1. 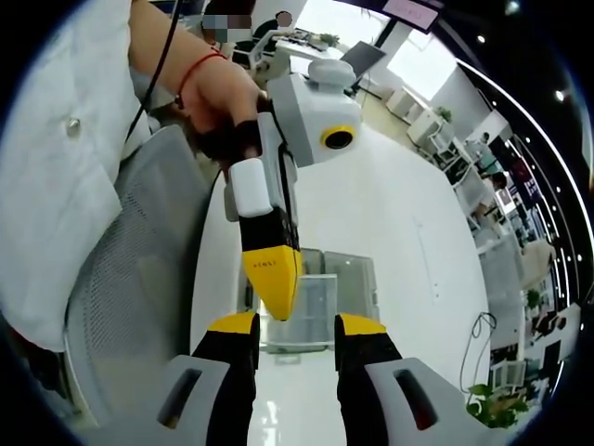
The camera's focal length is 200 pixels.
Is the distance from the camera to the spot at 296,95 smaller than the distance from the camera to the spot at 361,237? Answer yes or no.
yes

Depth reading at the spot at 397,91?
3.308 m

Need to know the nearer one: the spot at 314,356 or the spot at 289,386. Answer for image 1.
the spot at 289,386

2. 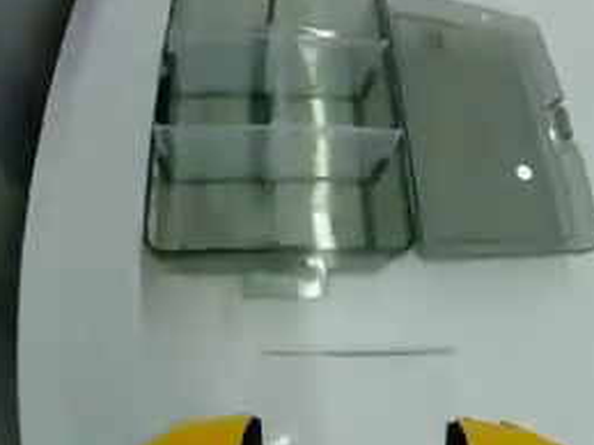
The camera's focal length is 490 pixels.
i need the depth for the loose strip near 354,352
0.231 m

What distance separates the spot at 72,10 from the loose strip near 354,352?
0.277 m

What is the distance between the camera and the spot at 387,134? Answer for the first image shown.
2.737 m

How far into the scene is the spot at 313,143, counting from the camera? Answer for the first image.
0.141 m

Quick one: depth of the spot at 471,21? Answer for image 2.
0.276 m

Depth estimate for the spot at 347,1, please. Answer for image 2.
0.261 m

